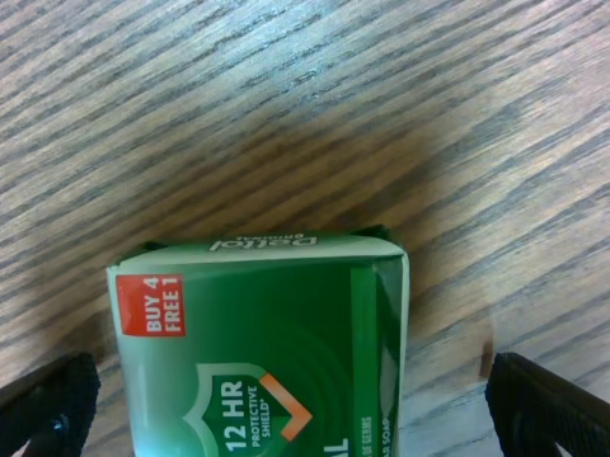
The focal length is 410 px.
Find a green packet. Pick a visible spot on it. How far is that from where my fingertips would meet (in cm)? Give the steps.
Where the fingertips would meet: at (285, 377), depth ≈ 9.5 cm
Green packet: at (259, 317), depth ≈ 7.3 cm
Forward = object depth - fingertip depth = 7.3 - 9.5 = -2.2 cm
Right of the fingertips ≈ -0.4 cm
Down from the fingertips ≈ -1.9 cm
Total distance = sqrt(forward^2 + right^2 + down^2) = sqrt((-2.2)^2 + (-0.4)^2 + (-1.9)^2) = 2.9 cm
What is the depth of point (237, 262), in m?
0.07
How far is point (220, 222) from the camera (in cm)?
9.8
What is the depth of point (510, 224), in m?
0.10
